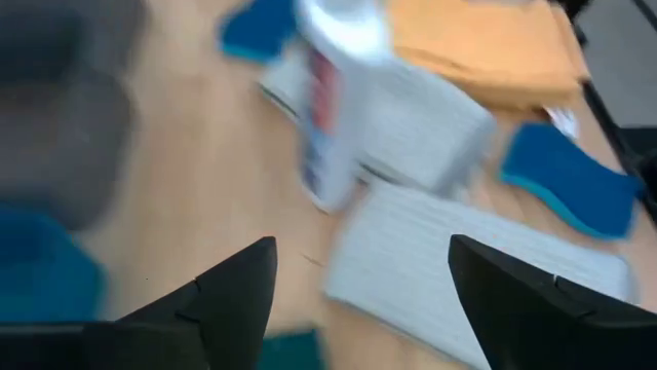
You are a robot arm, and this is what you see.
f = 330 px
- Image-frame vertical shift to point the gripper at the white bottle @ [343, 27]: up
- the white bottle @ [343, 27] depth along approach from the gripper tips: 4 centimeters
- the blue sponge @ [587, 193] forward separation from the gripper tips along the gripper's pointing direction: 16 centimeters
